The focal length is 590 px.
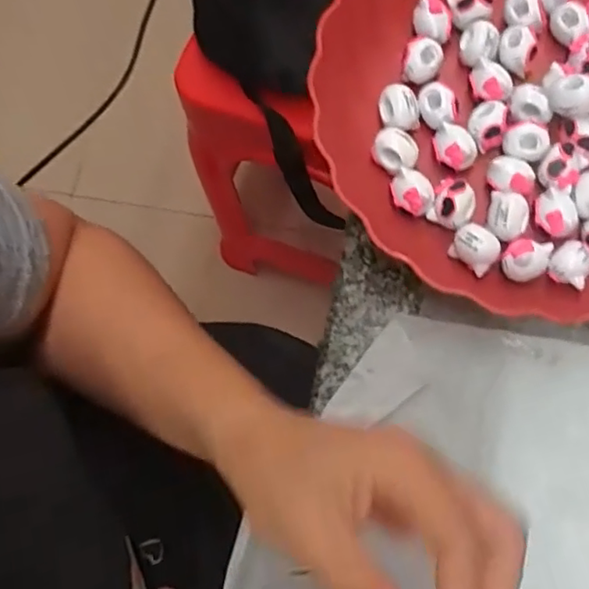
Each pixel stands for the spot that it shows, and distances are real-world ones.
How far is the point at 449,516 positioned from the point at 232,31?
1.978ft

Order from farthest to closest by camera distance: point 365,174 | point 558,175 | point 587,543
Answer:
1. point 365,174
2. point 558,175
3. point 587,543

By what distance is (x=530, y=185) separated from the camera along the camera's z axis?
0.30 meters

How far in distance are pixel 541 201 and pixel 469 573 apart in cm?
20.6

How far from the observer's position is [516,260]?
283 mm

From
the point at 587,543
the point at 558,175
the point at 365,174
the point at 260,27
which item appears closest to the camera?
the point at 587,543

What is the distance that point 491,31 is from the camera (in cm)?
32.6

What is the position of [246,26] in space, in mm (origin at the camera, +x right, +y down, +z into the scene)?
(-44, -285, 647)

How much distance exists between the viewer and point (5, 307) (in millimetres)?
275

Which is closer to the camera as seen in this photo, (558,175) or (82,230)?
(558,175)

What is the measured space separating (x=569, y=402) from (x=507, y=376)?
0.03 metres

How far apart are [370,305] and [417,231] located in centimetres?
4.9

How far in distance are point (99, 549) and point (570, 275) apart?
10.21 inches

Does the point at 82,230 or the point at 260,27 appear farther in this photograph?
the point at 260,27

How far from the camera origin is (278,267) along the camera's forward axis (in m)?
1.05

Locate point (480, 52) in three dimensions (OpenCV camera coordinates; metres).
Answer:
(0.108, -0.139, 0.325)

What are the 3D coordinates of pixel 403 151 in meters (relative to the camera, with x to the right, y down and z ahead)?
(0.061, -0.078, 0.314)

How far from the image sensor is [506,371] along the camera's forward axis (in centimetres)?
28.6

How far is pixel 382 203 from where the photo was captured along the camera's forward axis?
12.74 inches

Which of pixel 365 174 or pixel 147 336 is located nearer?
pixel 147 336

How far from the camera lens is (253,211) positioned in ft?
3.64

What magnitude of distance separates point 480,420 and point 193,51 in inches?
22.11

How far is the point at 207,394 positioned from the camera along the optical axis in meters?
0.24
